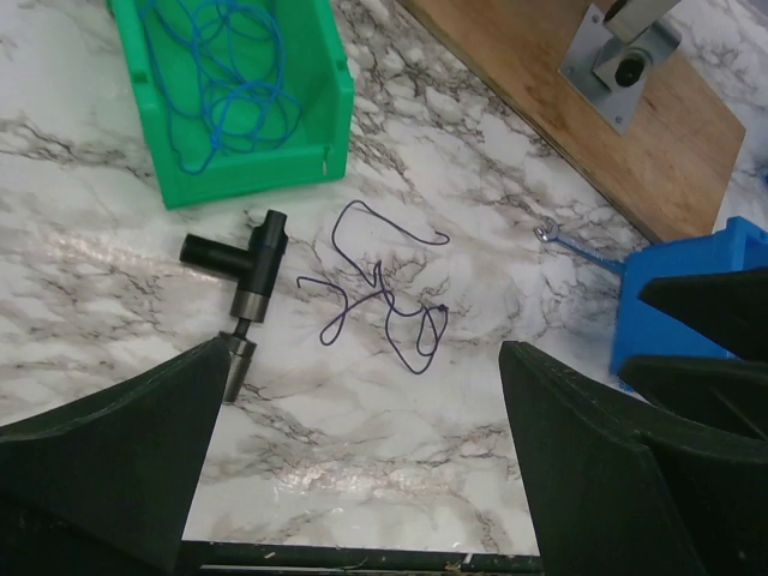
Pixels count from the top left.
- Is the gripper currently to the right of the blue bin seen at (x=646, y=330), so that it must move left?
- no
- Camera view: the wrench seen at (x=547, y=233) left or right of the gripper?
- The answer is right.
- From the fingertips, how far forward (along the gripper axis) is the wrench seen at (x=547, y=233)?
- 24.8 centimetres along the approach axis.
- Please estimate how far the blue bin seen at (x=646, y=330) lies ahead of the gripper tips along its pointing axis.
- 17.2 centimetres.
